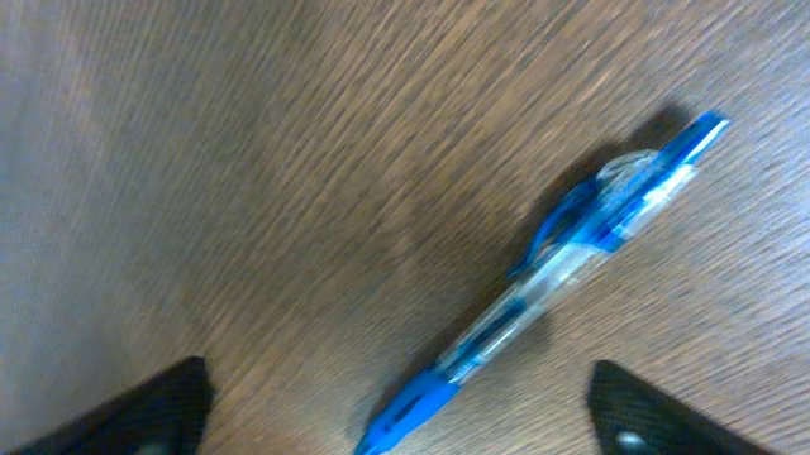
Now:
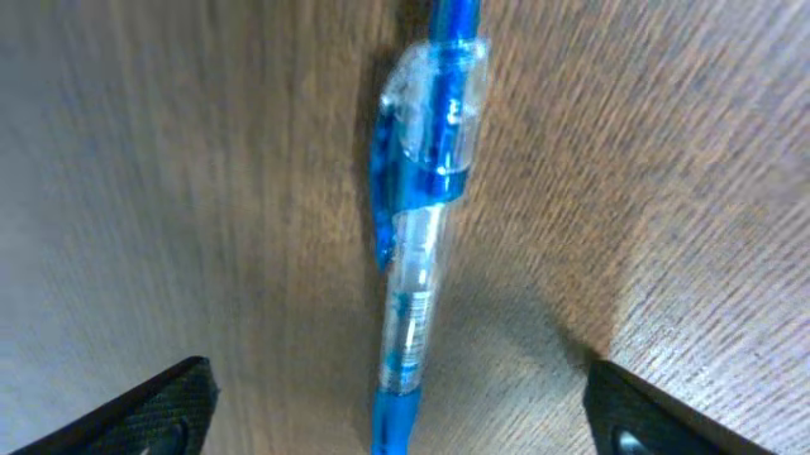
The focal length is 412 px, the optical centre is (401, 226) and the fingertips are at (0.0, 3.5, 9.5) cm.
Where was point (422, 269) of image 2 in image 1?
[547, 289]
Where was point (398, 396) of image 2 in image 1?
[446, 382]
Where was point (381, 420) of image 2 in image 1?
[412, 398]
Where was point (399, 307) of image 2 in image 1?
[510, 308]
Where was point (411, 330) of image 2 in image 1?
[505, 331]
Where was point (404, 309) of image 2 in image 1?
[514, 312]
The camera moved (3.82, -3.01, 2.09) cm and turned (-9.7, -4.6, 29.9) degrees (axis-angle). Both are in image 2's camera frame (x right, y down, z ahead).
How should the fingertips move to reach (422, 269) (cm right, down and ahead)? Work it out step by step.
In image 1: (547, 289)
Lens distortion: small
Corrected for the turn = (547, 289) rotated by (9.7, 4.6, -29.9) degrees = (579, 130)
Shift in x = 579 - 422 = 157 px
Pixels from centre = 579 - 401 = 178 px
Depth = (focal length * move right - pixels from centre * move ahead) / shift = (412 * 3.82 - 178 * 2.09) / 157 = (1573.84 - 372.02) / 157 = 1201.82 / 157 = 7.7 cm
Right of the camera = (x - centre x) * depth / focal length = (422 - 401) * 7.7 / 412 = 0.4 cm
Down from the camera = (y - centre y) * depth / focal length = (269 - 226) * 7.7 / 412 = 0.8 cm
Offset = (right, down, depth) - fingertips = (0.4, 0.8, 7.7) - (0.0, 3.5, 9.5) = (0.4, -2.7, -1.8) cm
Is that point where the fingertips would close? no
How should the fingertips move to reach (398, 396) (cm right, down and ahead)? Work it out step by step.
In image 1: (446, 382)
Lens distortion: small
Corrected for the turn = (446, 382) rotated by (9.7, 4.6, -29.9) degrees = (529, 262)
Shift in y = 262 - 396 = -134 px
Pixels from centre = 262 - 226 = 36 px
Depth = (focal length * move down - pixels from centre * move ahead) / shift = (412 * (-3.01) - 36 * 2.09) / (-134) = (-1240.12 - 75.24) / (-134) = -1315.36 / (-134) = 9.8 cm
Right of the camera = (x - centre x) * depth / focal length = (398 - 401) * 9.8 / 412 = -0.1 cm
Down from the camera = (y - centre y) * depth / focal length = (396 - 226) * 9.8 / 412 = 4.0 cm
Offset = (right, down, depth) - fingertips = (-0.1, 4.0, 9.8) - (0.0, 3.5, 9.5) = (-0.1, 0.5, 0.3) cm
Is that point where the fingertips would close? yes
